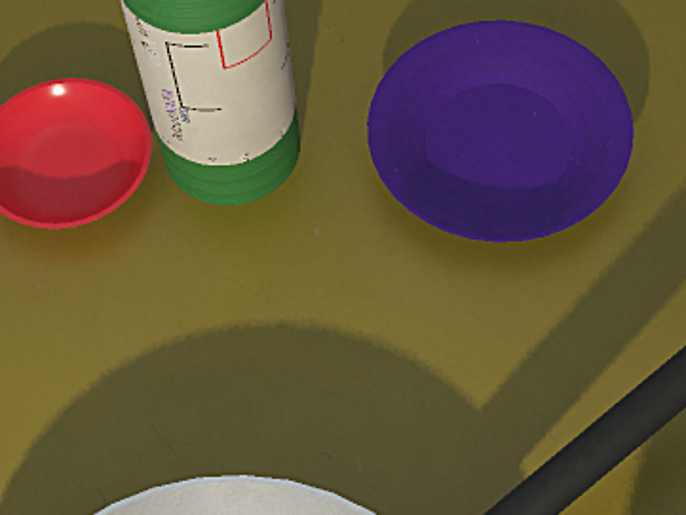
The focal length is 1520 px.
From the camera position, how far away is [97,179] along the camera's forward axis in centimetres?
82.7

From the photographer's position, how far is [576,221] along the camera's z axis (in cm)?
78.3

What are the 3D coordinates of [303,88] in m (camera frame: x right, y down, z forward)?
(-0.022, -0.095, 0.855)

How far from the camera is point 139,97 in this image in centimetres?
85.7

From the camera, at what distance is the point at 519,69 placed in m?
0.845

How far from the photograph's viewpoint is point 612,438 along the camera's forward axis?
67.9cm

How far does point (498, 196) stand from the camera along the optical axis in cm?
81.1

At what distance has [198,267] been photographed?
0.802 metres

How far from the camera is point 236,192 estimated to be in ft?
2.655

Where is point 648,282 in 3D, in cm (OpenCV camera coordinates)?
(15.8, 1.3, 78.7)

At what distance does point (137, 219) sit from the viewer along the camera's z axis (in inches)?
32.21
